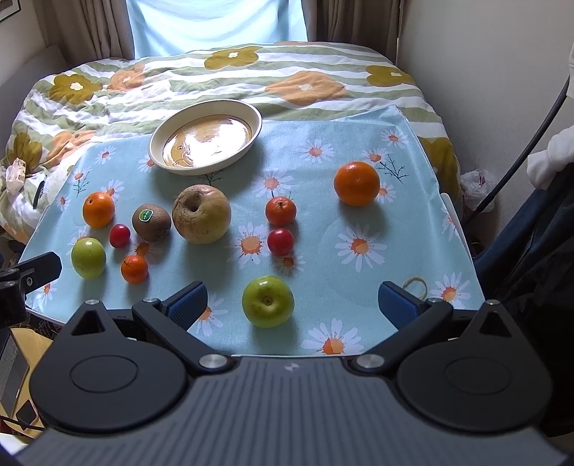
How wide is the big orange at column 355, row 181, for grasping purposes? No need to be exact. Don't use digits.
Six centimetres.
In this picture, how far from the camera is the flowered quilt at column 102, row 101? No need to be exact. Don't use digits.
Ninety-three centimetres.
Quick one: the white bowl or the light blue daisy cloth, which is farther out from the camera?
The white bowl.
